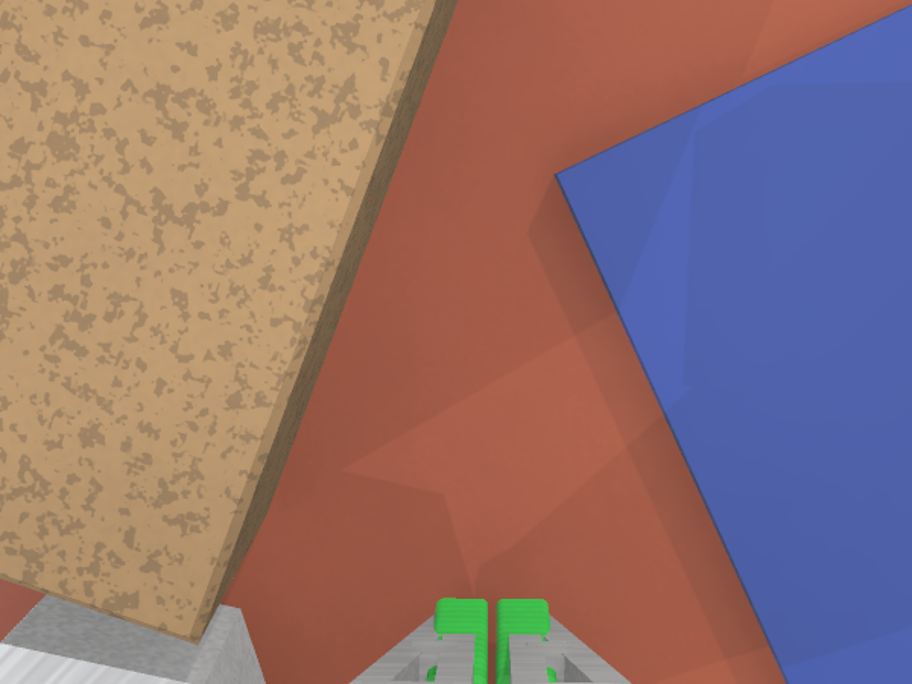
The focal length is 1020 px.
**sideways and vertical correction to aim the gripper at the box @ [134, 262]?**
0.026 m left; 0.048 m up

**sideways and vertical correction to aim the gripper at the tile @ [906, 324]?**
0.043 m right; 0.038 m up

